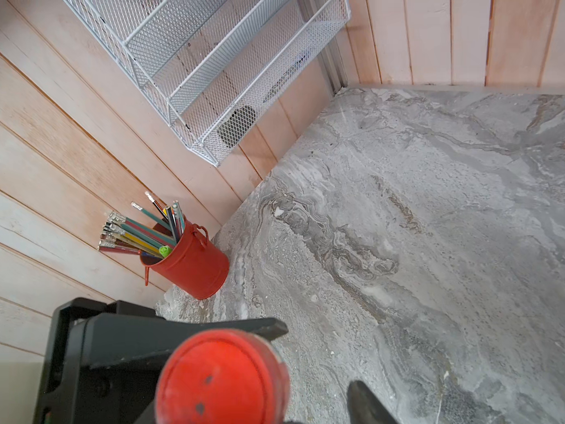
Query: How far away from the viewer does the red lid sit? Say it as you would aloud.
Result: six centimetres
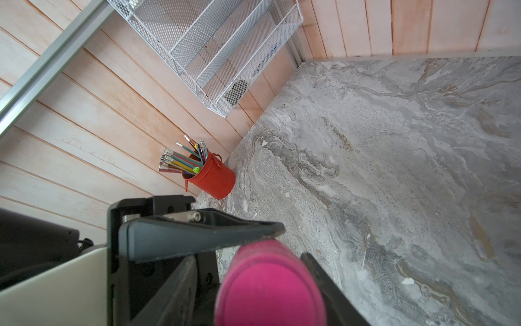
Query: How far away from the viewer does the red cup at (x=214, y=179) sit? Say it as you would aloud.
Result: forty-eight centimetres
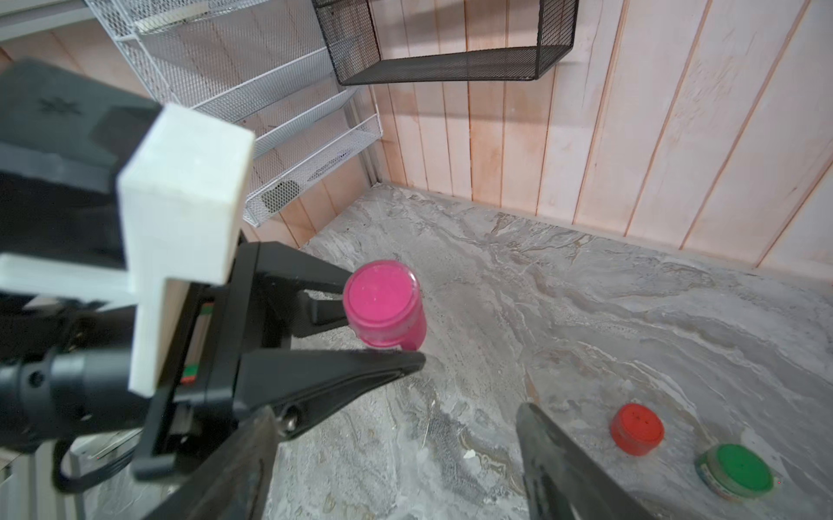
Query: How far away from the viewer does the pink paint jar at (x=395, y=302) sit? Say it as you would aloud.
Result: twelve centimetres
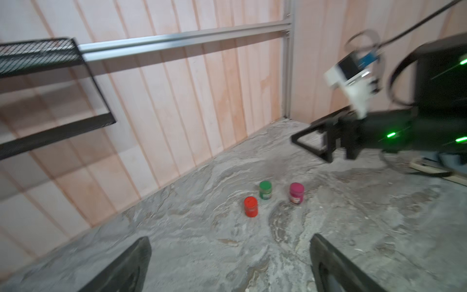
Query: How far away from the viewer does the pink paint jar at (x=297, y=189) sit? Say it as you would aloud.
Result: thirty-nine centimetres
